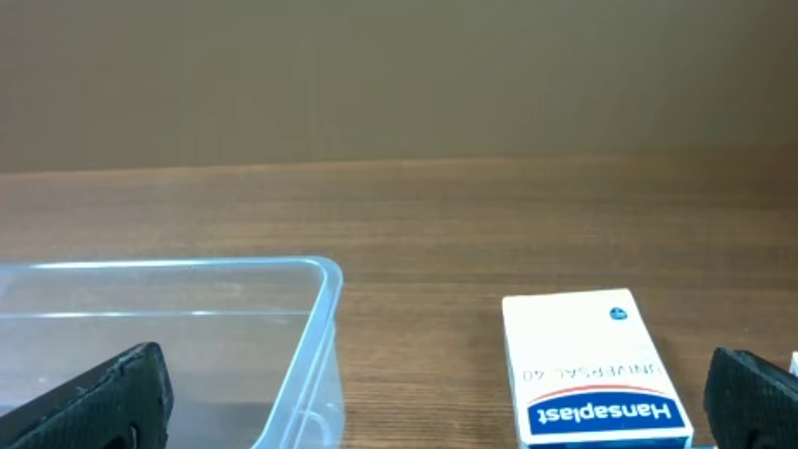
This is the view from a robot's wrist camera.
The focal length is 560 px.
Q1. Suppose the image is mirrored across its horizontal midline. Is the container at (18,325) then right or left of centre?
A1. left

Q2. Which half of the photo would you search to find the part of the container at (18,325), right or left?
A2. left

